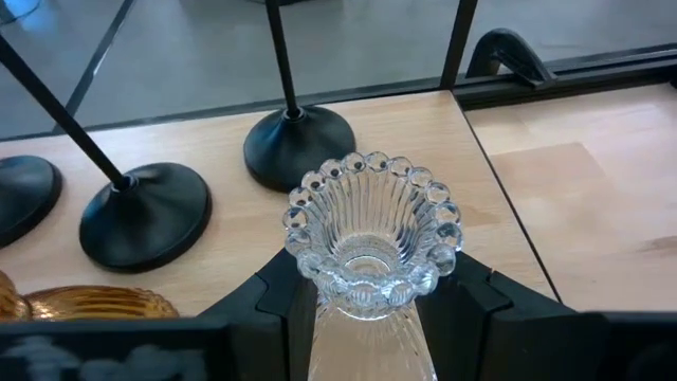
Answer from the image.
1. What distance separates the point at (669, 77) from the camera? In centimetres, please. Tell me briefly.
The camera sees the point at (669, 77) at a depth of 30.3cm.
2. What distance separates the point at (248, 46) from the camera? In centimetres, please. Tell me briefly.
The camera sees the point at (248, 46) at a depth of 199.7cm.
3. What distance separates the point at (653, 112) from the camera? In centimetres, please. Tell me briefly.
The camera sees the point at (653, 112) at a depth of 28.6cm.
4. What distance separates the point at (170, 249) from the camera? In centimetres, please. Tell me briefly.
The camera sees the point at (170, 249) at a depth of 17.4cm.
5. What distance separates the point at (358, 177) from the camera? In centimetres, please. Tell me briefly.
The camera sees the point at (358, 177) at a depth of 8.7cm.
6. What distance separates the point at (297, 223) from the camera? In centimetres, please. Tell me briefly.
The camera sees the point at (297, 223) at a depth of 7.7cm.
